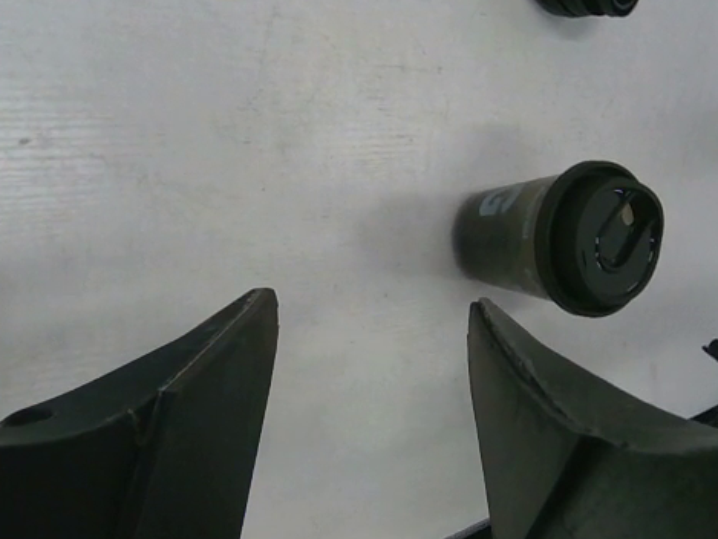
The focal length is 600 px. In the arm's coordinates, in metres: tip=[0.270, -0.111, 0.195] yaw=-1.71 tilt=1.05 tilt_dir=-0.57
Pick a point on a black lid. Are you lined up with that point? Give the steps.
Black lid: pixel (599, 235)
Spot straight below the gripper: (167, 278)
Gap right in the picture ≈ 0.198 m
Gap up in the picture ≈ 0.024 m
Picture right, in the arm's axes = (cos(yaw), sin(yaw)) = (cos(-1.71), sin(-1.71)) = (-0.139, -0.990)
Picture up, in the arm's axes = (-sin(yaw), cos(yaw)) = (0.990, -0.139)
Move = gap right · picture right + gap up · picture up = 0.198 · (-0.139, -0.990) + 0.024 · (0.990, -0.139) = (-0.004, -0.199) m
Target = tip + move = (0.270, -0.111) + (-0.004, -0.199) = (0.266, -0.310) m
Distance to move = √((-0.004)² + (-0.199)²) = 0.199 m
Lined up (within 0.02 m)? 0.199 ≥ 0.02, so no
